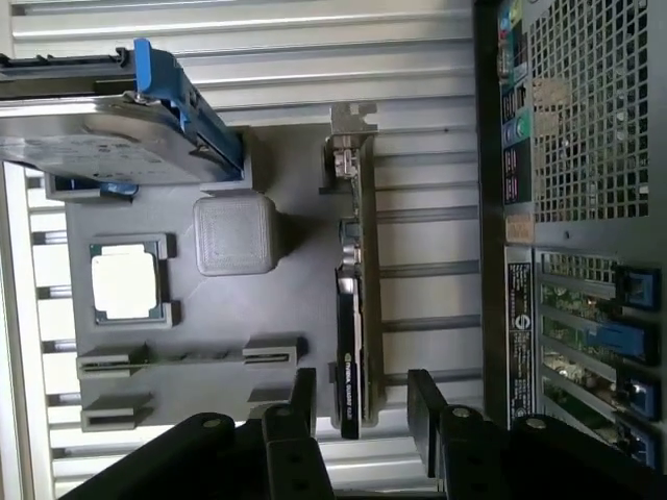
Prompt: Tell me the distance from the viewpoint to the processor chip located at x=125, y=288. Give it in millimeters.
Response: It's 273 mm away.

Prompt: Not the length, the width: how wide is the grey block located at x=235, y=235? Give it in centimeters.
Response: That'd be about 3.0 cm.

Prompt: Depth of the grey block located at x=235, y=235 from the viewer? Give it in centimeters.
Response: I'd estimate 14.8 cm.

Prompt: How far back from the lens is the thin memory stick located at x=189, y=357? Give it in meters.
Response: Close to 0.285 m.

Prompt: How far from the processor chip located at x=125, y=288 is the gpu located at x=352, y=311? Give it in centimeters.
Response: Looks like 16.0 cm.

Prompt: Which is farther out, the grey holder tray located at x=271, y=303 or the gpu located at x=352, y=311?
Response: Looks like the grey holder tray.

